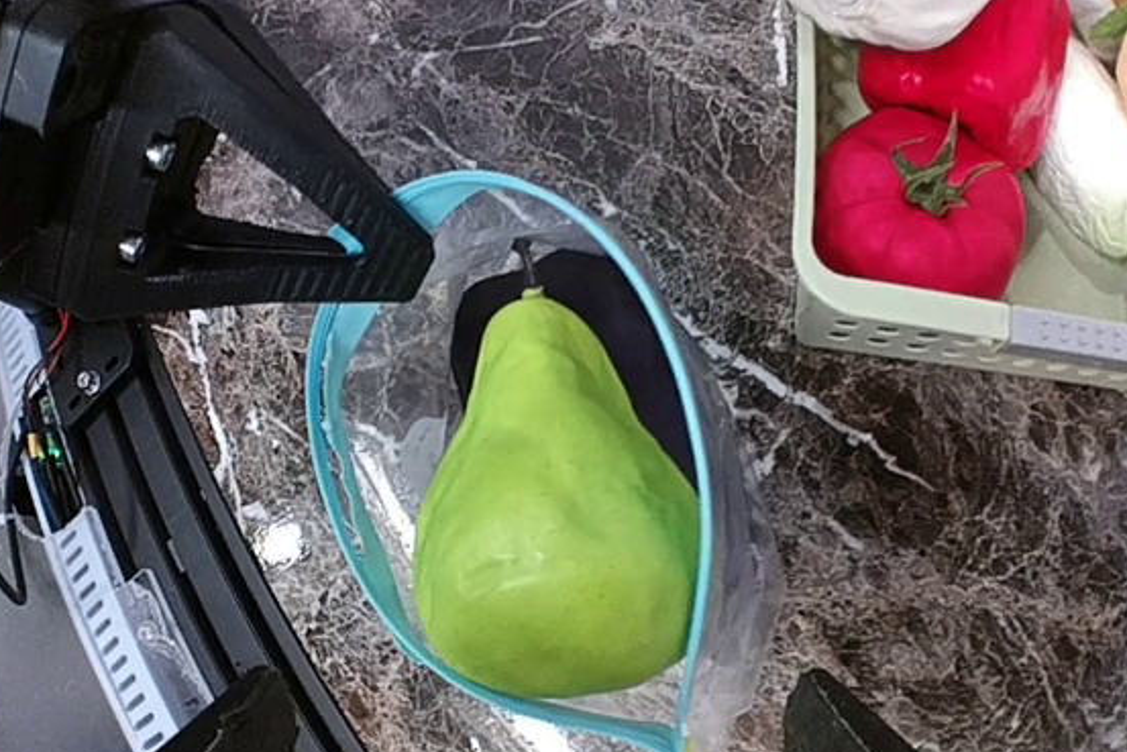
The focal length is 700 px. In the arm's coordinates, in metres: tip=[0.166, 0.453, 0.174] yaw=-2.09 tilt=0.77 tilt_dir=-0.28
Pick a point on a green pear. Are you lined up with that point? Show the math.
Green pear: at (559, 530)
Going straight down, the gripper lands at: (574, 683)
Gap right in the image ~ 0.000 m
Gap up in the image ~ 0.029 m
Image right, in the arm's axes = (cos(yaw), sin(yaw)) = (cos(-2.09), sin(-2.09)) = (-0.496, -0.868)
Image up, in the arm's axes = (-sin(yaw), cos(yaw)) = (0.868, -0.496)
Move = gap right * image right + gap up * image up = 0.000 * (-0.496, -0.868) + 0.029 * (0.868, -0.496) = (0.025, -0.014) m
Target = tip + move = (0.166, 0.453) + (0.025, -0.014) = (0.191, 0.439) m
Length of the move = sqrt(0.025**2 + (-0.014)**2) = 0.029 m
Lined up (within 0.02 m)? 0.029 >= 0.02, so no
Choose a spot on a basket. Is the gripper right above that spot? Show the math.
Basket: at (1060, 325)
Going straight down, the gripper lands at: (574, 683)
Gap right in the image ~ 0.131 m
Gap up in the image ~ 0.077 m
Image right, in the arm's axes = (cos(yaw), sin(yaw)) = (cos(-2.09), sin(-2.09)) = (-0.496, -0.868)
Image up, in the arm's axes = (-sin(yaw), cos(yaw)) = (0.868, -0.496)
Move = gap right * image right + gap up * image up = 0.131 * (-0.496, -0.868) + 0.077 * (0.868, -0.496) = (0.002, -0.152) m
Target = tip + move = (0.166, 0.453) + (0.002, -0.152) = (0.168, 0.301) m
Length of the move = sqrt(0.002**2 + (-0.152)**2) = 0.152 m
Lined up (within 0.02 m)? 0.152 >= 0.02, so no
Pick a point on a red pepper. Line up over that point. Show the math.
Red pepper: at (997, 76)
Going straight down, the gripper lands at: (574, 683)
Gap right in the image ~ 0.136 m
Gap up in the image ~ 0.162 m
Image right, in the arm's axes = (cos(yaw), sin(yaw)) = (cos(-2.09), sin(-2.09)) = (-0.496, -0.868)
Image up, in the arm's axes = (-sin(yaw), cos(yaw)) = (0.868, -0.496)
Move = gap right * image right + gap up * image up = 0.136 * (-0.496, -0.868) + 0.162 * (0.868, -0.496) = (0.073, -0.198) m
Target = tip + move = (0.166, 0.453) + (0.073, -0.198) = (0.239, 0.255) m
Length of the move = sqrt(0.073**2 + (-0.198)**2) = 0.211 m
Lined up to begin with (within 0.02 m)? 0.211 >= 0.02, so no
